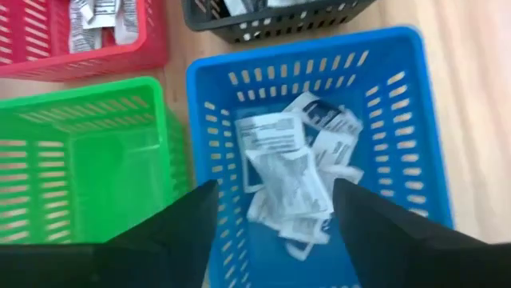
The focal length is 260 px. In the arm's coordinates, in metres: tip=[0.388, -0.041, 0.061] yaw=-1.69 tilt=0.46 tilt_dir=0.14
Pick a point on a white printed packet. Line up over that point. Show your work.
White printed packet: at (299, 197)
Going straight down, the gripper lands at: (282, 182)
Offset right in the image ~ 0.010 m
Offset up in the image ~ -0.009 m
Image right, in the arm's axes = (cos(yaw), sin(yaw)) = (cos(-1.69), sin(-1.69)) = (-0.119, -0.993)
Image up, in the arm's axes = (-sin(yaw), cos(yaw)) = (0.993, -0.119)
Move = offset right * image right + offset up * image up = 0.010 * (-0.119, -0.993) + (-0.009) * (0.993, -0.119) = (-0.010, -0.009) m
New position = tip + move = (0.388, -0.041) + (-0.010, -0.009) = (0.378, -0.050) m
Length of the move = sqrt((-0.010)**2 + (-0.009)**2) = 0.013 m
Lined up to begin with (within 0.02 m)? 0.013 < 0.02, so yes
